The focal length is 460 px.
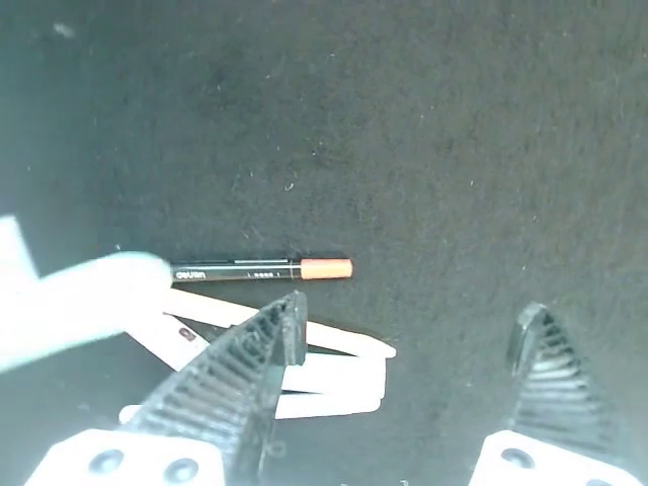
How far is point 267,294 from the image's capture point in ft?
0.820

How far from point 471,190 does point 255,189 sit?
0.113 metres

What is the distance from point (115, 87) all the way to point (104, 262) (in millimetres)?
95

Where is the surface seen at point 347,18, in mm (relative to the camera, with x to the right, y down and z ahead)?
(6, -113, 231)

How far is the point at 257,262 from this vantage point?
9.65 inches

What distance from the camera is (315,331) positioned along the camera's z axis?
0.243m

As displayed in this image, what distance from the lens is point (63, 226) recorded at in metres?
0.254

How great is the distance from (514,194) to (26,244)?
10.53 inches

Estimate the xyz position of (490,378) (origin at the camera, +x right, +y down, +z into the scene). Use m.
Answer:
(0.084, 0.073, 0.247)

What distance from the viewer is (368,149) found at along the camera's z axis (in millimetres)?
237

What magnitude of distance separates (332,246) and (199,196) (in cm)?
7.6

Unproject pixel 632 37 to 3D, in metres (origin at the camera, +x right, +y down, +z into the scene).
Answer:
(0.145, -0.101, 0.223)

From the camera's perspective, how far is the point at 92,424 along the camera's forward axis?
26.8cm

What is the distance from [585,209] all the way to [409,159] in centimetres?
9.3

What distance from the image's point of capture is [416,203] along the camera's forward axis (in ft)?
0.785

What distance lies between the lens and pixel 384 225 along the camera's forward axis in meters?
0.242

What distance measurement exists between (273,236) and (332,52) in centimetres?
10.0

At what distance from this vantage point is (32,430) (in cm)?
27.1
